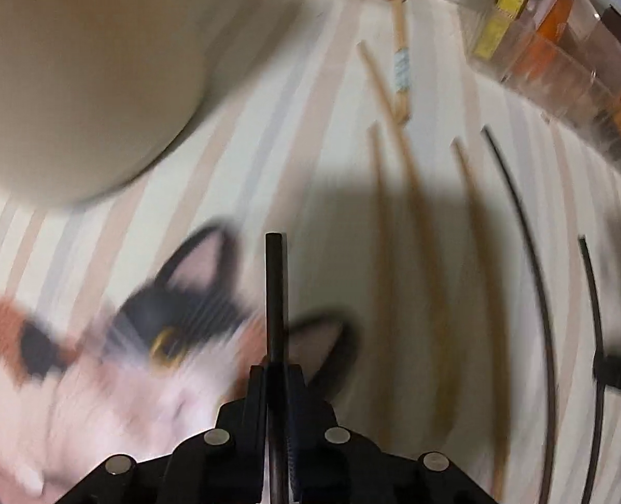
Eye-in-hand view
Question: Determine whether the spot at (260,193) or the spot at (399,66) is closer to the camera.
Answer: The spot at (260,193), it seems.

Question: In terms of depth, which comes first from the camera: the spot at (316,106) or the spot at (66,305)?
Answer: The spot at (66,305) sits closer.

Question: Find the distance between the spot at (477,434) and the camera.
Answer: Its depth is about 118 millimeters.

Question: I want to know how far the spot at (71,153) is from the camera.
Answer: About 105 millimeters.

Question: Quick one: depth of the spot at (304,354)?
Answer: It's roughly 126 millimeters from the lens.

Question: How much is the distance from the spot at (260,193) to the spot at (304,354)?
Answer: Straight line: 76 millimeters.

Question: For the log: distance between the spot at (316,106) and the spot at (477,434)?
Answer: Somewhere around 190 millimeters.

